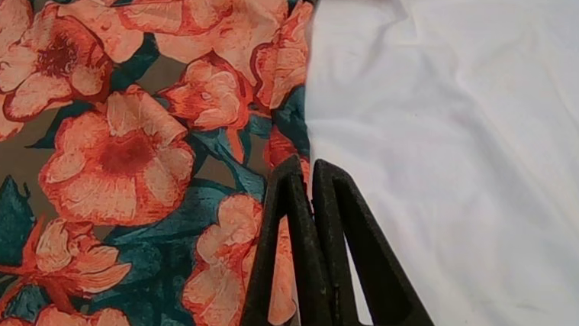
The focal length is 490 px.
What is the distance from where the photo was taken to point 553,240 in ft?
0.886

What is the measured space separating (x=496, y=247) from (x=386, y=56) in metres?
0.153

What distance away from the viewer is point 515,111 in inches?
12.64

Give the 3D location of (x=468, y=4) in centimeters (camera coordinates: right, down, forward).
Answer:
(13.5, -11.8, 38.2)

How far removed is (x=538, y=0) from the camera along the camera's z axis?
386mm

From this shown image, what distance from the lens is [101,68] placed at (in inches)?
13.03

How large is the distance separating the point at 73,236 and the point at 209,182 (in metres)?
0.087

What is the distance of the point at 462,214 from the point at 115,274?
0.201m

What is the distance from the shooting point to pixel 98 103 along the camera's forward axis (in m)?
0.330

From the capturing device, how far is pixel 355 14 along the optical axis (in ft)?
1.226

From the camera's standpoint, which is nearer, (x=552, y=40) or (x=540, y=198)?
(x=540, y=198)

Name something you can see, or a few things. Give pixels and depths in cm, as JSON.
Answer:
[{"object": "sheet", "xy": [507, 184], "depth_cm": 28.7}, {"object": "shirt", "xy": [35, 169], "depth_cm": 30.7}]

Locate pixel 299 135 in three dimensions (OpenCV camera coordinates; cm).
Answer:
(0.7, -1.7, 32.0)

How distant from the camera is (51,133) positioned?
1.054 feet

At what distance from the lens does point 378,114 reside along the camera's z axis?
32.7 centimetres

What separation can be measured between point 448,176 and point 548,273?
2.92 inches

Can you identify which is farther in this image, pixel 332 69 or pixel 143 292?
pixel 332 69
